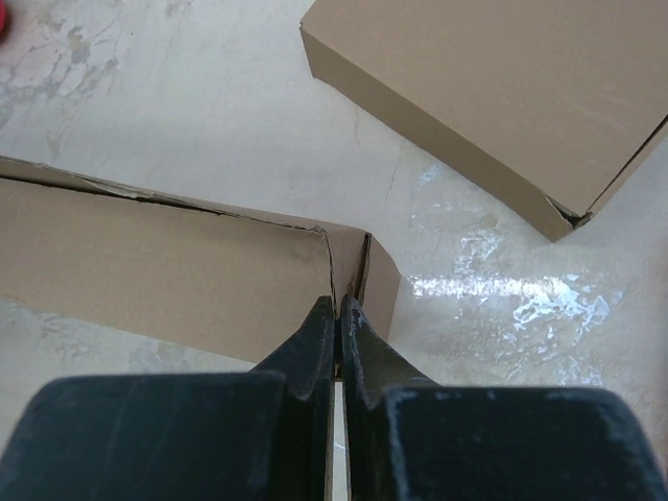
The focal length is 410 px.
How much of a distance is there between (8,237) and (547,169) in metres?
0.315

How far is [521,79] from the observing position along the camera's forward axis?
27.9 cm

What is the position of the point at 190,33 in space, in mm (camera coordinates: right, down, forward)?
(-157, -231, 421)

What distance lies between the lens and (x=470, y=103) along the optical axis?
0.935 feet

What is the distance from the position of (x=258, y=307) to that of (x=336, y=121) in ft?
0.805

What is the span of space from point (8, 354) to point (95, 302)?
1.059ft

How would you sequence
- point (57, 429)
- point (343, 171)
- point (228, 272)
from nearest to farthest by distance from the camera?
point (57, 429)
point (228, 272)
point (343, 171)

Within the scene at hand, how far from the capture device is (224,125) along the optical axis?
39.7 cm

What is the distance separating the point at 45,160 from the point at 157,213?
1.160ft

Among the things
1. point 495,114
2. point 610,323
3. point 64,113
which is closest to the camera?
point 495,114

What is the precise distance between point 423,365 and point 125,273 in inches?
9.04

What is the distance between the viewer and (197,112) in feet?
1.332

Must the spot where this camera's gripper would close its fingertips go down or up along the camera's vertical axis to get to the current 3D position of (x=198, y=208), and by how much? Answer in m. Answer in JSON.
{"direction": "up", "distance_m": 0.040}

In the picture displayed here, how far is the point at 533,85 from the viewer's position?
277 mm

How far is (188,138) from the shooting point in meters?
0.404

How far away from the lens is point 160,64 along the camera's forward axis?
0.424 m

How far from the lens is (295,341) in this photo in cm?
10.0

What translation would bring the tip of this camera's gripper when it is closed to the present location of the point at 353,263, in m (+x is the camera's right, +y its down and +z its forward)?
(0.006, -0.015, 0.026)

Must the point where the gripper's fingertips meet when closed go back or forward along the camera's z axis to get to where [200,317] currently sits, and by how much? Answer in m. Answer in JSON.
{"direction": "forward", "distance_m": 0.033}

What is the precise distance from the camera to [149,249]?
190mm

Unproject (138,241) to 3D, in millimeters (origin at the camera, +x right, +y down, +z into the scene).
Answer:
(-95, -7, 191)

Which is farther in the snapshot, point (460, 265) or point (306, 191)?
point (306, 191)

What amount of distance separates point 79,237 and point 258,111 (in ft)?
0.779

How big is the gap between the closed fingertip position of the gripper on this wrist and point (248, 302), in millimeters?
48

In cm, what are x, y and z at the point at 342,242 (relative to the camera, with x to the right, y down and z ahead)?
(0.0, -0.6, 16.4)

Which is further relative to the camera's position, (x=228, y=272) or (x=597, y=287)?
(x=597, y=287)

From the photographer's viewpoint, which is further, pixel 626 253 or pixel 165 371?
pixel 165 371
